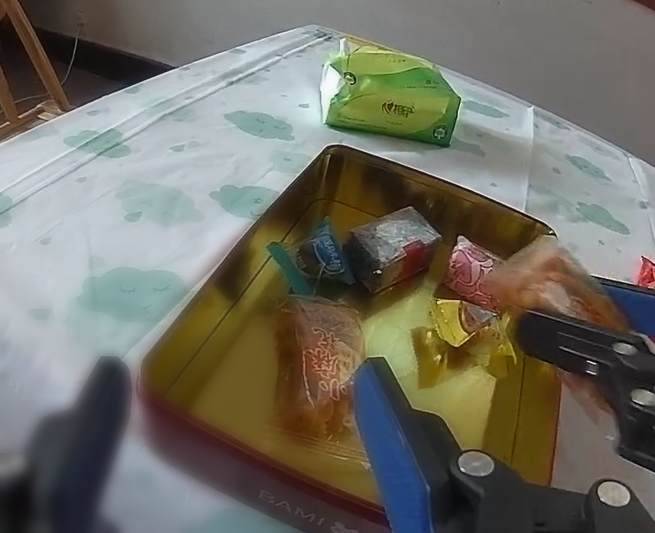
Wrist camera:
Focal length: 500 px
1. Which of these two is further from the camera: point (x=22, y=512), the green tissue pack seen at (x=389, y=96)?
The green tissue pack seen at (x=389, y=96)
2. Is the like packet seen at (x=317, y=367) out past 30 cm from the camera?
No
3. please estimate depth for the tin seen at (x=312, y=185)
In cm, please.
33.5 cm
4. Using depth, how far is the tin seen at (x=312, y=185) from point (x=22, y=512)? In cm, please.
29.2 cm
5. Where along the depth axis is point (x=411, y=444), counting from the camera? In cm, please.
8.9 cm
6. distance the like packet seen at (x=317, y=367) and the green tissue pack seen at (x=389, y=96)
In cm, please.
32.1 cm
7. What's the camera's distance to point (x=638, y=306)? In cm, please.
17.8 cm
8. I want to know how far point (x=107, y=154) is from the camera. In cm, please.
37.6 cm
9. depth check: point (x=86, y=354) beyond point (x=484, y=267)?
No
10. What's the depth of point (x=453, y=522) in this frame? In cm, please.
7.3 cm
